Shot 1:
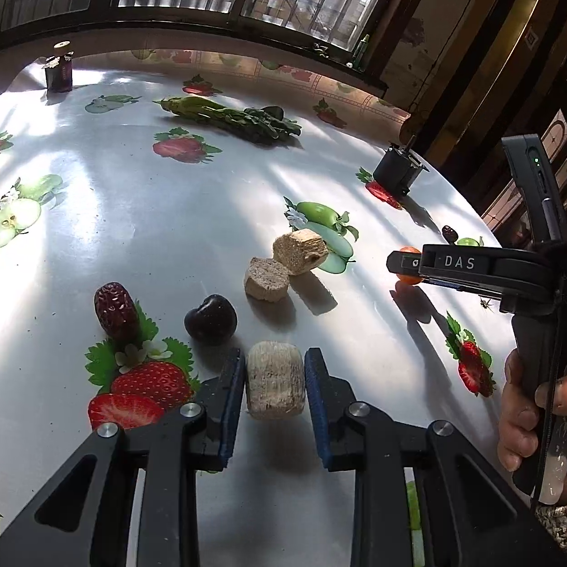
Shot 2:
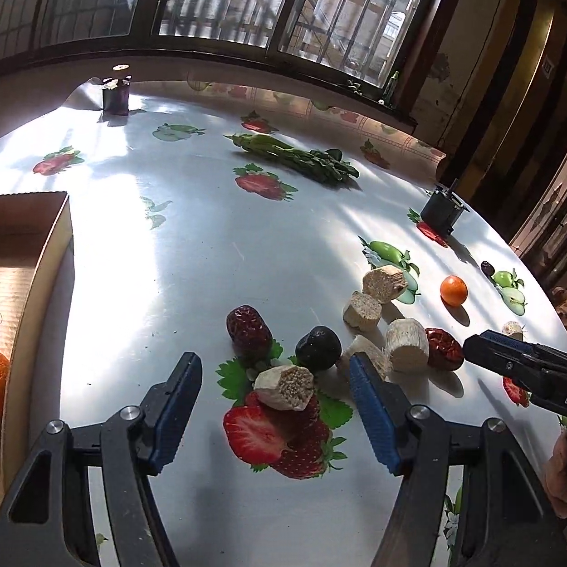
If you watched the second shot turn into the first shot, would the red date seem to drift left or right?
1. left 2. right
1.
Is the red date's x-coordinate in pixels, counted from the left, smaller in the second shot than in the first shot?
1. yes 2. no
2.
